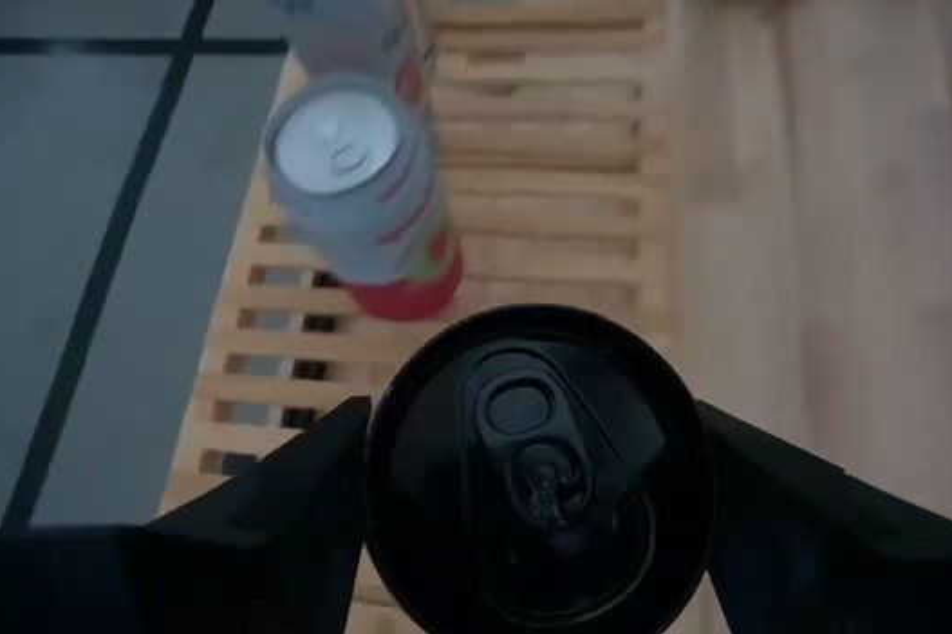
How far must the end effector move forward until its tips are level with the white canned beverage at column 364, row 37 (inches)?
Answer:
7.0
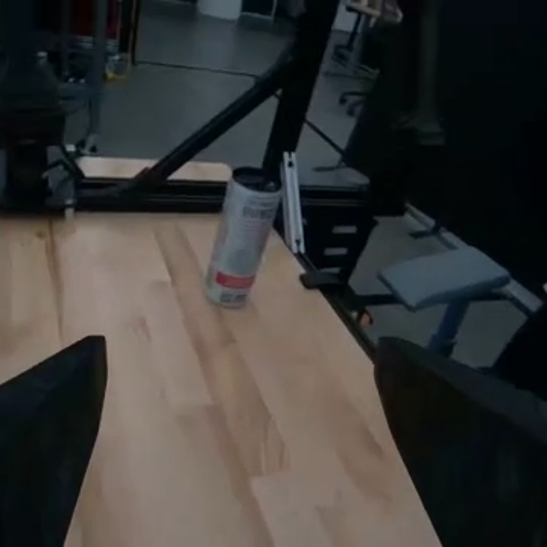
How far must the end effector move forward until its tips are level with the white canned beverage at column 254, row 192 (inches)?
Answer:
15.7
